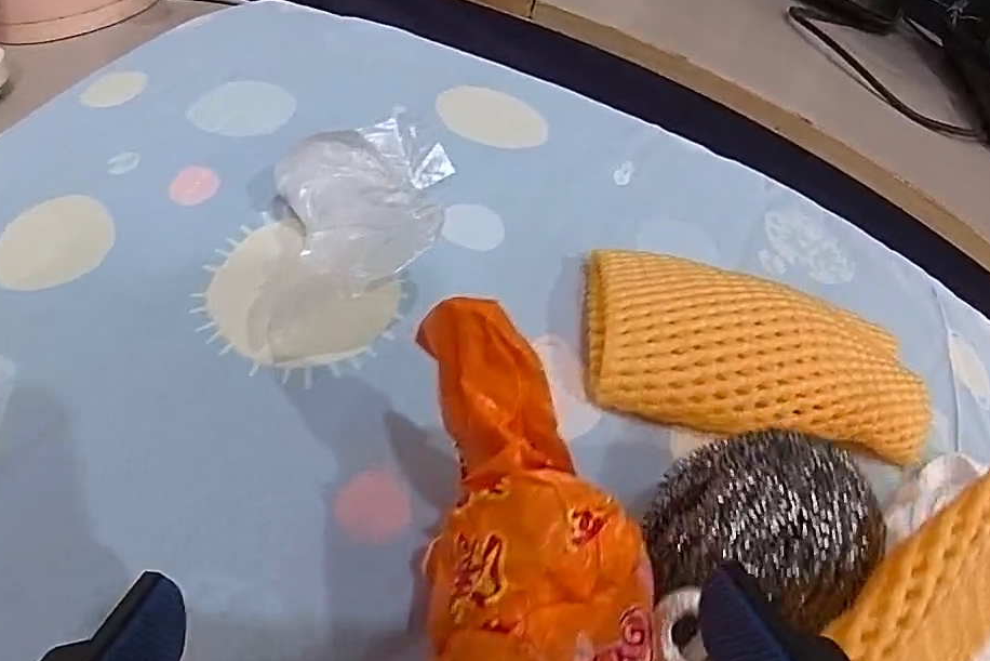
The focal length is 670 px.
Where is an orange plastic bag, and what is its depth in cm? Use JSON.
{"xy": [529, 576], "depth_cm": 11.7}
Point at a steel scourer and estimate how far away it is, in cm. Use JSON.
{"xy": [765, 516], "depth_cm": 12.9}
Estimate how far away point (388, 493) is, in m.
0.17
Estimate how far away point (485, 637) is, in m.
0.11
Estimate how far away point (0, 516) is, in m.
0.14
